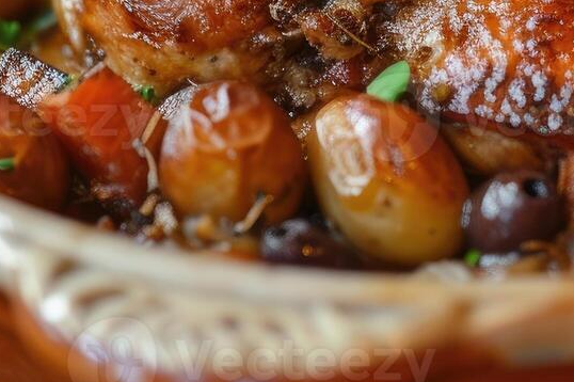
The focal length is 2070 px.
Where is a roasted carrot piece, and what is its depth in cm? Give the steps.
Location: (106, 134)
Edge pixels: (79, 79), (139, 203)
Apparent span = √((139 − 79)² + (203 − 79)²) = 138 px
Physical span ≈ 2.8 cm
Distance from the camera = focal length × physical span ÷ apparent span = 2070 × 2.8 ÷ 138 = 42.0 cm
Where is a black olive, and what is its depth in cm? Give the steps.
Location: (512, 211)
Edge pixels: (465, 226), (560, 196)
Apparent span = √((560 − 465)² + (226 − 196)²) = 100 px
Physical span ≈ 2.0 cm
Distance from the camera = focal length × physical span ÷ apparent span = 2070 × 2.0 ÷ 100 = 41.4 cm
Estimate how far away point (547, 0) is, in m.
0.432
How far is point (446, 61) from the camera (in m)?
0.428
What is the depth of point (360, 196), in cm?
40.8
